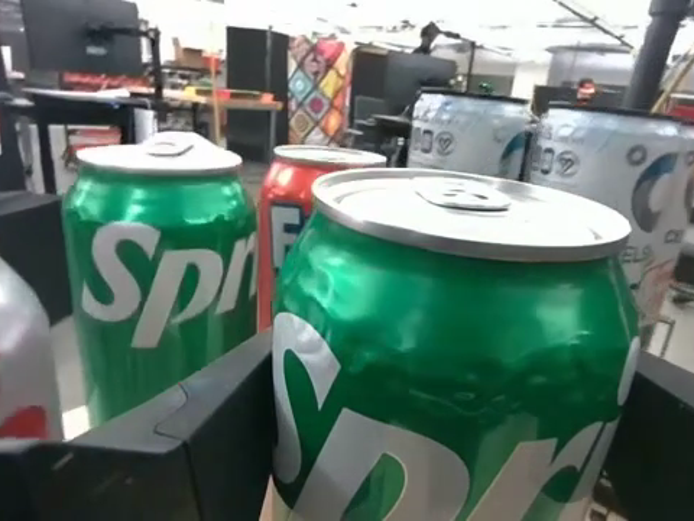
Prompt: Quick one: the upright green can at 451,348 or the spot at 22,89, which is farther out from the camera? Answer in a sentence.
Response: The spot at 22,89 is farther.

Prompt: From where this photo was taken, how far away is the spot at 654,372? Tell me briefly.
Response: Close to 7.5 centimetres.

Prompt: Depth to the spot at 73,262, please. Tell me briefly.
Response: 16.1 centimetres, roughly.

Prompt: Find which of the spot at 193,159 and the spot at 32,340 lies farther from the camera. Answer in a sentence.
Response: That's the spot at 193,159.

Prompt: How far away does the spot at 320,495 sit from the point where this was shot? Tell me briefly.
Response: Maybe 7.2 centimetres.

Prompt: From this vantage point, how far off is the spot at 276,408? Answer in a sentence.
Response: I'd say 8.2 centimetres.

